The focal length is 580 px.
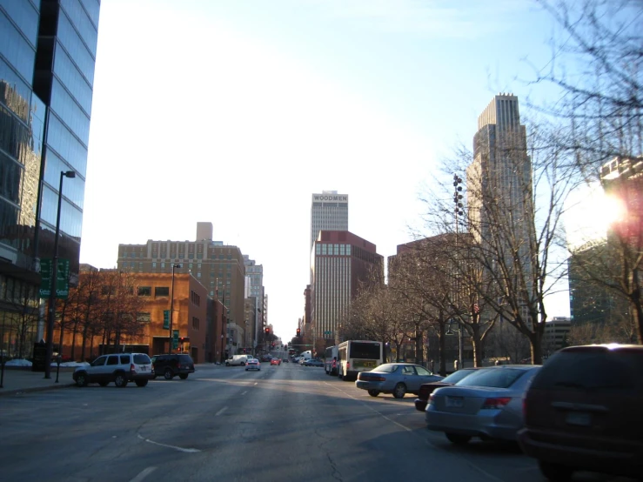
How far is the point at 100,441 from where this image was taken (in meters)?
11.3

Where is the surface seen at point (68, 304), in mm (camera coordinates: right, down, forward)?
(-19764, 4924, 45625)

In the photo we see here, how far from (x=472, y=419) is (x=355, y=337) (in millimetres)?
64976

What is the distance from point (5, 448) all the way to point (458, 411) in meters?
8.12

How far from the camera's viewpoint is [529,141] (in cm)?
1952

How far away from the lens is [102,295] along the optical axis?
5153 cm

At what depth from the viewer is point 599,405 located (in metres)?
7.01

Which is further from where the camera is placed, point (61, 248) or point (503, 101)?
point (61, 248)

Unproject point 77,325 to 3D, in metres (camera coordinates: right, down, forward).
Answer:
(-20.61, 7.15, 49.28)

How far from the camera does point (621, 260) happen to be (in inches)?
658

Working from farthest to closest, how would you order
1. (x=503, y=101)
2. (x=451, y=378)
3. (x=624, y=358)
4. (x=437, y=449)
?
(x=503, y=101) → (x=451, y=378) → (x=437, y=449) → (x=624, y=358)

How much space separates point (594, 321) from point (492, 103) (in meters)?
45.2

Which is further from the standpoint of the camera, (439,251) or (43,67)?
(43,67)

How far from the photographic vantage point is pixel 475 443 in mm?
11766

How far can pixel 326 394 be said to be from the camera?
25797 millimetres

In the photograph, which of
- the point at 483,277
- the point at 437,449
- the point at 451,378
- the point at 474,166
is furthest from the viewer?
the point at 483,277

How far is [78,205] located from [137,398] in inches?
1358

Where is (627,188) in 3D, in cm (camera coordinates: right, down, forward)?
(770, -132, 1469)

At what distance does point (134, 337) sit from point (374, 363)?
38.1 m

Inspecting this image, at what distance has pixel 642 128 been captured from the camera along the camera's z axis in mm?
9539

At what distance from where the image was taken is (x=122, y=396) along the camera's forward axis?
23.1 meters

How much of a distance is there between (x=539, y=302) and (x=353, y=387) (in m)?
13.5

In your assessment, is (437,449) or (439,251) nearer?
(437,449)
